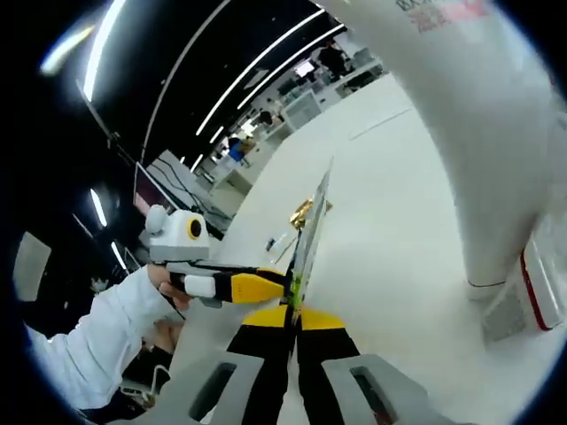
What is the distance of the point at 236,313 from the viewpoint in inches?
9.85

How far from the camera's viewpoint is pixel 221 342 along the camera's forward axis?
0.226m

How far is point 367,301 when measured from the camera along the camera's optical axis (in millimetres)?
135

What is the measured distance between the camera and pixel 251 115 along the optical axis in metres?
4.301

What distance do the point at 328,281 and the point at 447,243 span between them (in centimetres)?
11.8

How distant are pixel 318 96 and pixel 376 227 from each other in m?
2.305

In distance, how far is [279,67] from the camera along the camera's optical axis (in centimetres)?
348.2

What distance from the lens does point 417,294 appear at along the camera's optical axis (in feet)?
0.351

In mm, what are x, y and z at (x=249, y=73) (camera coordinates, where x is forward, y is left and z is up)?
(3516, 1136, 3697)

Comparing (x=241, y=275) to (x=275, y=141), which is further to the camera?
(x=275, y=141)

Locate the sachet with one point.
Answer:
(308, 232)

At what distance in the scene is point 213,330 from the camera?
259 mm

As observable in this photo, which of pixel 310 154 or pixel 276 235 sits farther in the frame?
pixel 310 154

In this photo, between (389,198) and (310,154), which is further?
(310,154)

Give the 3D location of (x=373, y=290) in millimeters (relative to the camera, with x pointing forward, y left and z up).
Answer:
(137, -64, -57)

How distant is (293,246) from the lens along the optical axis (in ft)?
0.859

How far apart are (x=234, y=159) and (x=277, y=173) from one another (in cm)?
265.8

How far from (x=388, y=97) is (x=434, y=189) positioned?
40.6 centimetres
